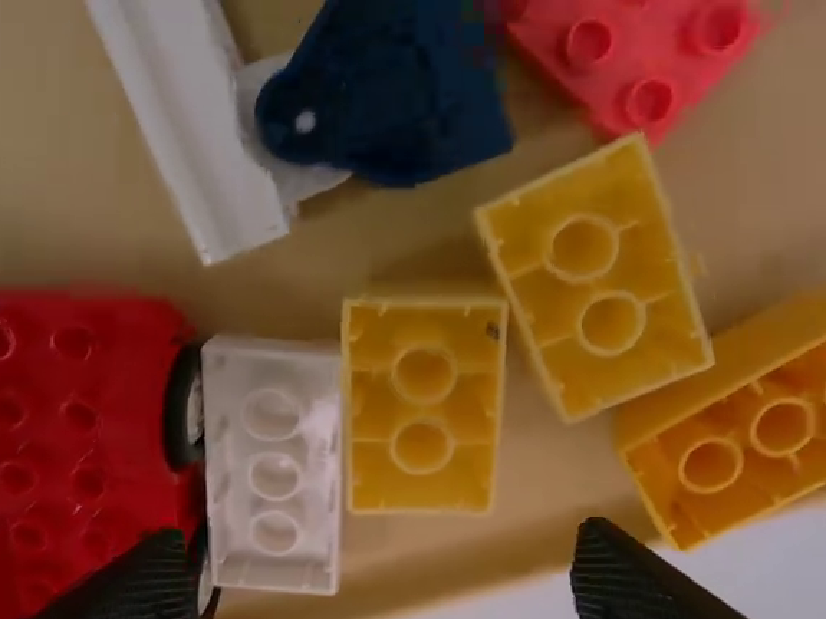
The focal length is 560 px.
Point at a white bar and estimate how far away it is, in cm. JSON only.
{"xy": [190, 121], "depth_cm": 8.4}
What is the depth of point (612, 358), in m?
0.113
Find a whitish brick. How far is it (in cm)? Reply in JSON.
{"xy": [272, 468], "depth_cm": 13.3}
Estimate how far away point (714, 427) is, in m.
0.118
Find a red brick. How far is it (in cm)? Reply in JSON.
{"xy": [628, 59], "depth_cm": 10.4}
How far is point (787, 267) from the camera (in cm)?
12.7
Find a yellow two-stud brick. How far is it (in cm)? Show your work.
Location: (423, 407)
Endpoints: (346, 404), (502, 404)
Size in the image = 502 - 346 = 156 px
True size ≈ 3.2 cm
Depth = focal length * true size / size in the image = 560 * 3.2 / 156 = 11.5 cm
